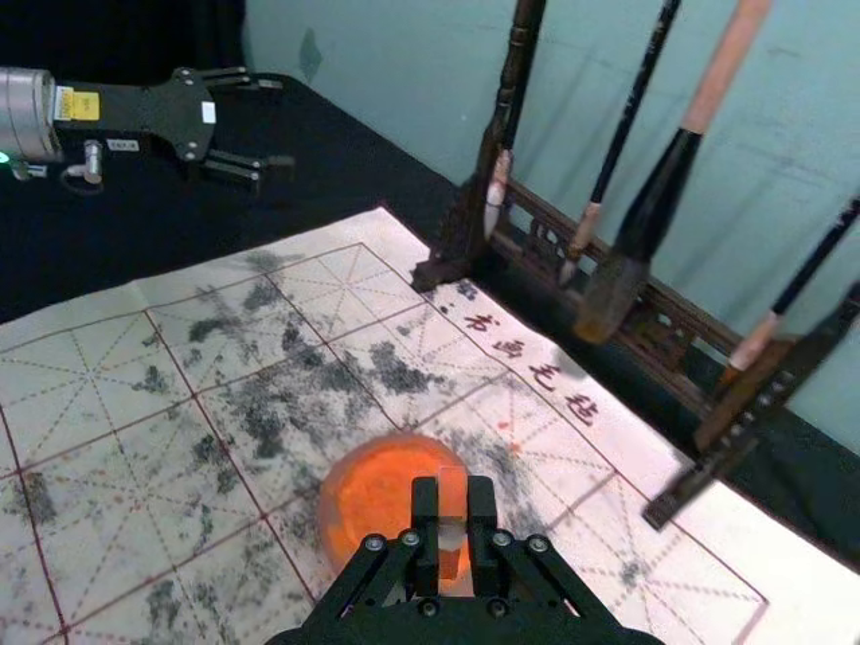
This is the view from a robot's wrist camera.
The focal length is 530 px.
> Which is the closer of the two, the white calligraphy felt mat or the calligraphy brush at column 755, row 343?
the calligraphy brush
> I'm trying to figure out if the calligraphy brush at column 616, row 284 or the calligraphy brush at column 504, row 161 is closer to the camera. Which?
the calligraphy brush at column 616, row 284
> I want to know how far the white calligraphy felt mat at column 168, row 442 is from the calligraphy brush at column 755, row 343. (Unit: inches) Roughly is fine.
13 in
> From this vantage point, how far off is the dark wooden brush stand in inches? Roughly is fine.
13 in
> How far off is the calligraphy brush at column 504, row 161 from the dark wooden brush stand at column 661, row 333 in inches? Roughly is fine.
6 in
